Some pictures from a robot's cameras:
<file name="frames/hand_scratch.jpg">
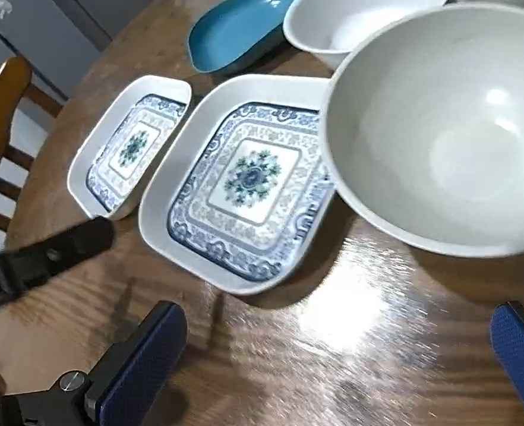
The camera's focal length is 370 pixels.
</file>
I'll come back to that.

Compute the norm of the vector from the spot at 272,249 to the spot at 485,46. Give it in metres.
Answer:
~0.168 meters
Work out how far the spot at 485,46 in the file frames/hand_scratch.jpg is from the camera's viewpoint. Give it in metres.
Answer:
~0.156 meters
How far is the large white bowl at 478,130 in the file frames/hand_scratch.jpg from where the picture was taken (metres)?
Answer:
~0.171 meters
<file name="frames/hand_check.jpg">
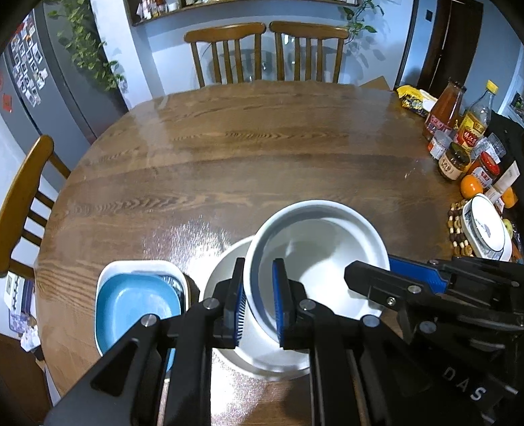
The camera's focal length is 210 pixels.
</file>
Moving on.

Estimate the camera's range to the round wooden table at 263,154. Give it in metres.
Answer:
~0.344 meters
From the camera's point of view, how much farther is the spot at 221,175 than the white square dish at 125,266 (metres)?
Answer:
~0.104 meters
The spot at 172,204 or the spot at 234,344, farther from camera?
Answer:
the spot at 172,204
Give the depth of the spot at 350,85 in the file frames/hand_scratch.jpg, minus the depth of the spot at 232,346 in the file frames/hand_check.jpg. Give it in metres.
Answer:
0.107 meters
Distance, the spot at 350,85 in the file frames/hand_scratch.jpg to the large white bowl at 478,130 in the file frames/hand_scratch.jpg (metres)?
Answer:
~0.076 meters
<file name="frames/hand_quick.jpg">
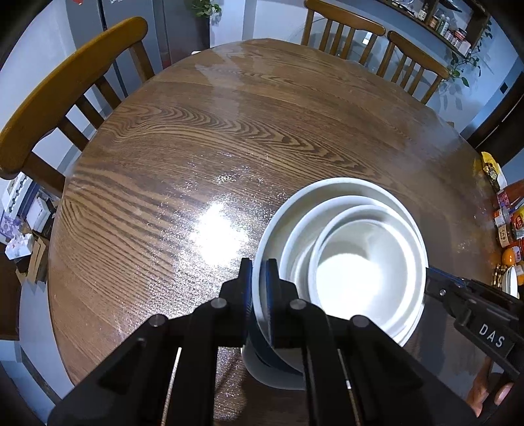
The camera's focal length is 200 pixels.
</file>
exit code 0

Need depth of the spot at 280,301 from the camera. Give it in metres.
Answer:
~0.081 meters
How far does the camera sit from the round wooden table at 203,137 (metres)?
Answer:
~0.232 meters
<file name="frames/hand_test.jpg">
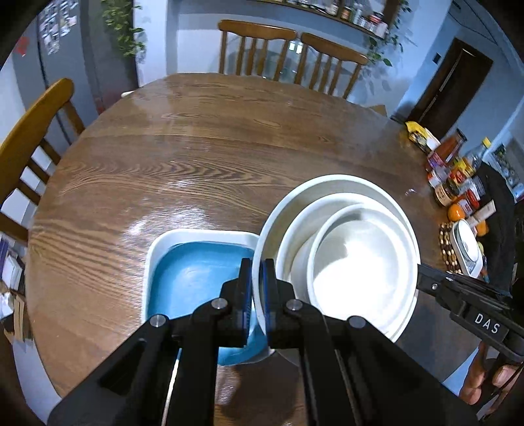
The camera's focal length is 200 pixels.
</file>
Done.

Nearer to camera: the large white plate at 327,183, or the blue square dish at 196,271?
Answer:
the large white plate
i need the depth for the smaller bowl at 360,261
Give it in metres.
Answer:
~0.135 meters
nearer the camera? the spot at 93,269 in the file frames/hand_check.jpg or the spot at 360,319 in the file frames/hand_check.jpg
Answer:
the spot at 360,319 in the file frames/hand_check.jpg
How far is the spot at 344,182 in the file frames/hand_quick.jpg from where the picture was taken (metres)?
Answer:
~0.136 meters
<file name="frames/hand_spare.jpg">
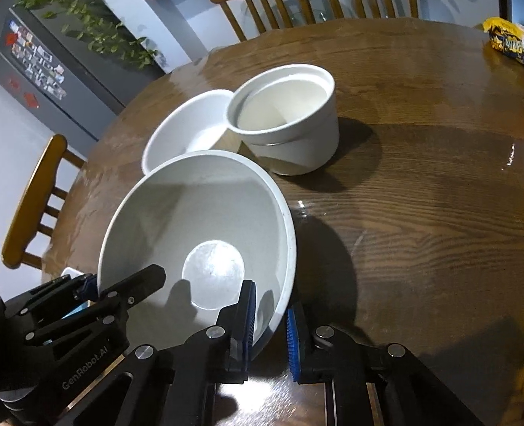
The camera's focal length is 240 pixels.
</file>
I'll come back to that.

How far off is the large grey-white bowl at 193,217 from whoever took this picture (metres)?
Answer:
~0.176 meters
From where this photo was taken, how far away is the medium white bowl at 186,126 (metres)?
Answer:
~0.254 meters
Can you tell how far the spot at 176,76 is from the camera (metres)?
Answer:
~0.472 meters
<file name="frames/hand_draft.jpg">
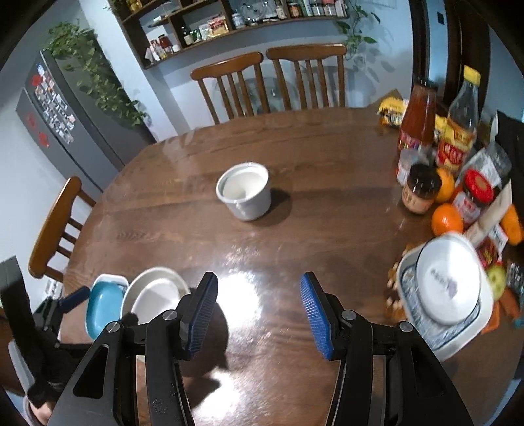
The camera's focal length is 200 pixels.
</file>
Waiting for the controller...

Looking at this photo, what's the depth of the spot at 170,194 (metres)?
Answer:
~0.449 meters
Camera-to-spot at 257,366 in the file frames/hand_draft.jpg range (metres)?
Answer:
~0.215 meters
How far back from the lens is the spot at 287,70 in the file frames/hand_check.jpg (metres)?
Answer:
~1.043 meters
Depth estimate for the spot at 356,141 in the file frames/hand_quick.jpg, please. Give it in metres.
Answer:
~0.263 meters
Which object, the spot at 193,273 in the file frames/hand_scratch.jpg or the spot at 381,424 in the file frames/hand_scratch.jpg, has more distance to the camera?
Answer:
the spot at 193,273 in the file frames/hand_scratch.jpg
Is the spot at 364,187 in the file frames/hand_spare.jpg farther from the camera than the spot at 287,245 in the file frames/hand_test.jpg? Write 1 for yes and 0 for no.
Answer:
1
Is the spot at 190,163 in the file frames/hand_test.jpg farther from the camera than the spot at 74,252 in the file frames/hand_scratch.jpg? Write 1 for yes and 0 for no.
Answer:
1
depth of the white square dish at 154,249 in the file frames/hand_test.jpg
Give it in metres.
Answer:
~0.199 meters
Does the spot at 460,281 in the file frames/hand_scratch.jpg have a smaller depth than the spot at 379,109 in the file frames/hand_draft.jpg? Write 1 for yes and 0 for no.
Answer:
1
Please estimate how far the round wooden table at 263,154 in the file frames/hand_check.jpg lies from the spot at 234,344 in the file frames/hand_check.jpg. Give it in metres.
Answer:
~0.316 meters
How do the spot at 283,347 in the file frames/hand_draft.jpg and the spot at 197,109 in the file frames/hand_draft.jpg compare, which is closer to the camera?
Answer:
the spot at 283,347 in the file frames/hand_draft.jpg
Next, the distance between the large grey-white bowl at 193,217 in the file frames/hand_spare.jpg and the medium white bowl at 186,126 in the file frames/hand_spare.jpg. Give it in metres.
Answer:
~0.136 meters
